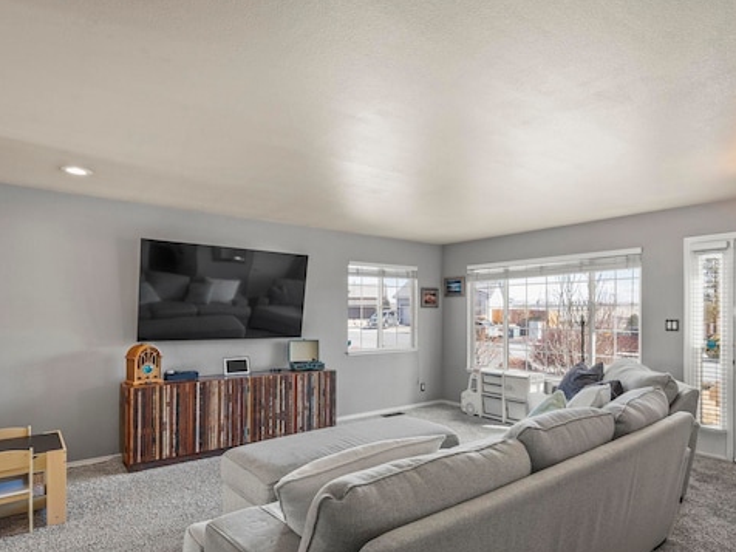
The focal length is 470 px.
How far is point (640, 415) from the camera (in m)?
2.369
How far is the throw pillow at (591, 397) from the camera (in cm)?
297.7
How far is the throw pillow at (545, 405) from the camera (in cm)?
293.0
